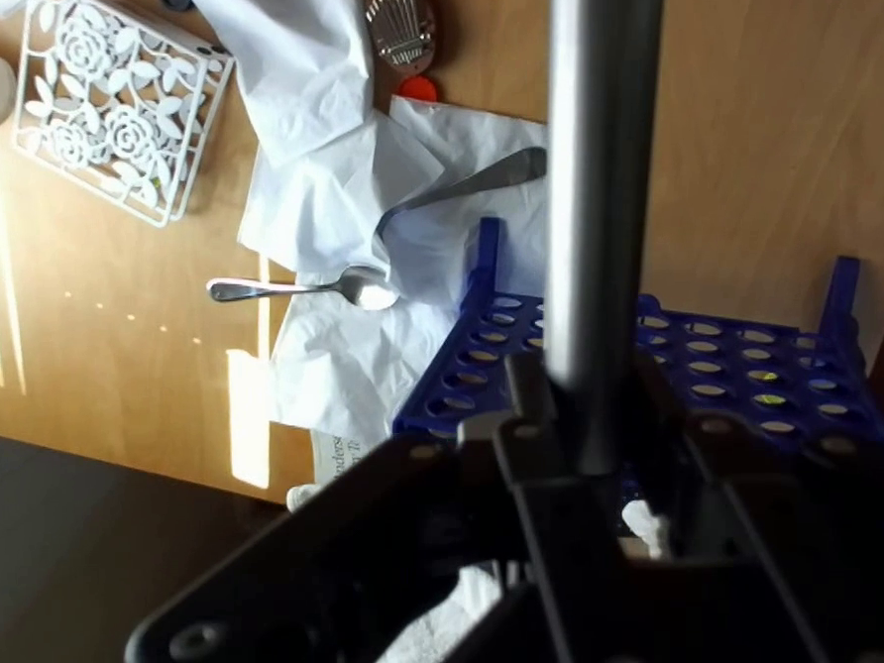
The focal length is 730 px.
The white flower-patterned holder has a depth from the camera of 60 cm.
Looking through the camera, the spoon is about 62 cm away.
The white flower-patterned holder is roughly 16 cm across.
The straight-line distance between the white flower-patterned holder seen at (128, 135) and the spoon seen at (360, 289) is 23 cm.
